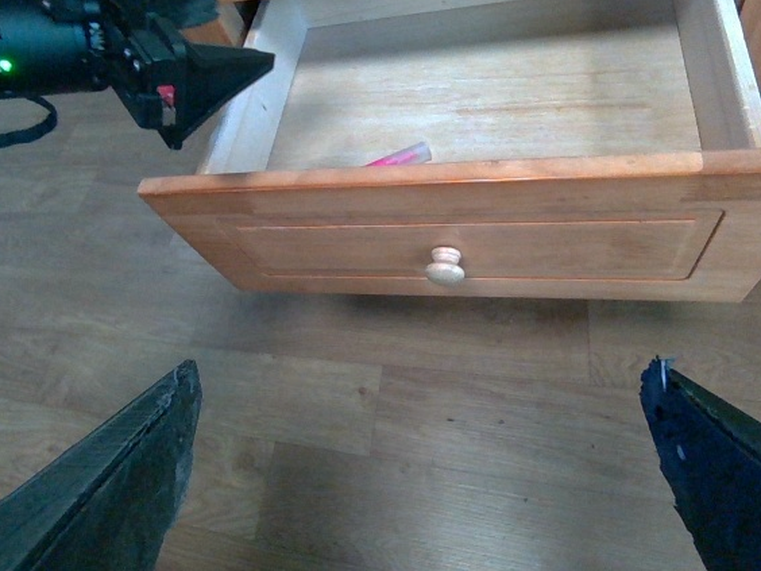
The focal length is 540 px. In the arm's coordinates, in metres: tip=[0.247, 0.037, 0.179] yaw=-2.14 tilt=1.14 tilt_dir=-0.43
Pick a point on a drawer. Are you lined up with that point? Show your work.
Drawer: at (576, 88)
Going straight down, the gripper lands at: (521, 567)
Offset right in the image ≈ 0.100 m
Offset up in the image ≈ 0.308 m
Image right, in the arm's axes = (cos(yaw), sin(yaw)) = (cos(-2.14), sin(-2.14)) = (-0.539, -0.842)
Image up, in the arm's axes = (-sin(yaw), cos(yaw)) = (0.842, -0.539)
Move = offset right × image right + offset up × image up = 0.100 × (-0.539, -0.842) + 0.308 × (0.842, -0.539) = (0.205, -0.250) m
Goal = tip + move = (0.247, 0.037) + (0.205, -0.250) = (0.452, -0.213) m
Distance to move = √(0.205² + (-0.250)²) = 0.323 m
Lined up (within 0.02 m)? 0.323 ≥ 0.02, so no
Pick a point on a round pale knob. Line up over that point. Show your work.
Round pale knob: at (444, 273)
Going straight down, the gripper lands at: (521, 567)
Offset right in the image ≈ -0.013 m
Offset up in the image ≈ 0.140 m
Image right, in the arm's axes = (cos(yaw), sin(yaw)) = (cos(-2.14), sin(-2.14)) = (-0.539, -0.842)
Image up, in the arm's axes = (-sin(yaw), cos(yaw)) = (0.842, -0.539)
Move = offset right × image right + offset up × image up = -0.013 × (-0.539, -0.842) + 0.140 × (0.842, -0.539) = (0.125, -0.065) m
Goal = tip + move = (0.247, 0.037) + (0.125, -0.065) = (0.372, -0.028) m
Distance to move = √(0.125² + (-0.065)²) = 0.141 m
Lined up already (within 0.02 m)? 0.141 ≥ 0.02, so no
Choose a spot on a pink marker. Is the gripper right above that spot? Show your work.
Pink marker: at (417, 153)
Going straight down, the gripper lands at: (521, 567)
Offset right in the image ≈ -0.028 m
Offset up in the image ≈ 0.265 m
Image right, in the arm's axes = (cos(yaw), sin(yaw)) = (cos(-2.14), sin(-2.14)) = (-0.539, -0.842)
Image up, in the arm's axes = (-sin(yaw), cos(yaw)) = (0.842, -0.539)
Move = offset right × image right + offset up × image up = -0.028 × (-0.539, -0.842) + 0.265 × (0.842, -0.539) = (0.238, -0.119) m
Goal = tip + move = (0.247, 0.037) + (0.238, -0.119) = (0.485, -0.082) m
Distance to move = √(0.238² + (-0.119)²) = 0.266 m
Lined up (within 0.02 m)? 0.266 ≥ 0.02, so no
